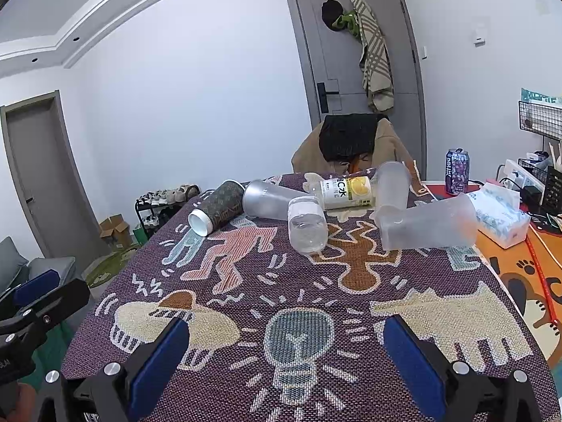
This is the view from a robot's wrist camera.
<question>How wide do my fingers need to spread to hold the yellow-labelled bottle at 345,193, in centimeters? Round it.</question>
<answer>6 cm</answer>
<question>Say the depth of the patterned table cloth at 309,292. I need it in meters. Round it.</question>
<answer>0.33 m</answer>
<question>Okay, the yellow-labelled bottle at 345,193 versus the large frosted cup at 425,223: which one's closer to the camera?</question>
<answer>the large frosted cup</answer>
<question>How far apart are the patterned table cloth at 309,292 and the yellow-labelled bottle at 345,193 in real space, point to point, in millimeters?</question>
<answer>254 mm</answer>
